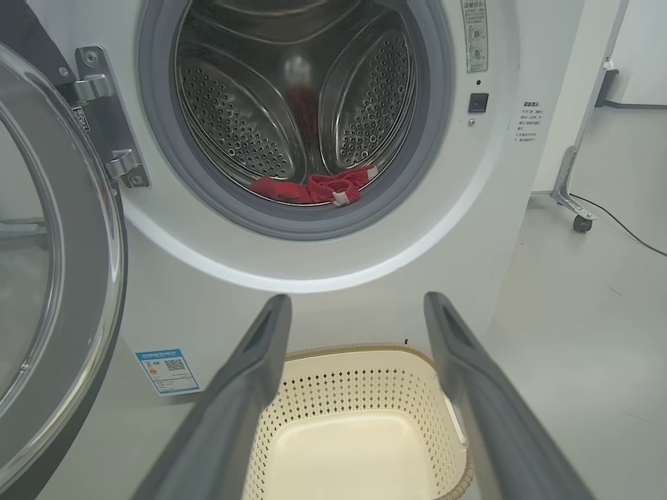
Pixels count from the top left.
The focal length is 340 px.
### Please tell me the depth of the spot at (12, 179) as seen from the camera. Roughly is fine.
23 cm.

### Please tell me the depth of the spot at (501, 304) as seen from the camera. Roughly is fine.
74 cm.

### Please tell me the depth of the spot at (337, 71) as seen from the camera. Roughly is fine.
59 cm.

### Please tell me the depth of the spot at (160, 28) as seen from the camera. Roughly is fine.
30 cm.

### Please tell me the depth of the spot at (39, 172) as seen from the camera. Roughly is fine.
22 cm.

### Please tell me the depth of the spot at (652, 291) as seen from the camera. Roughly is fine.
76 cm.

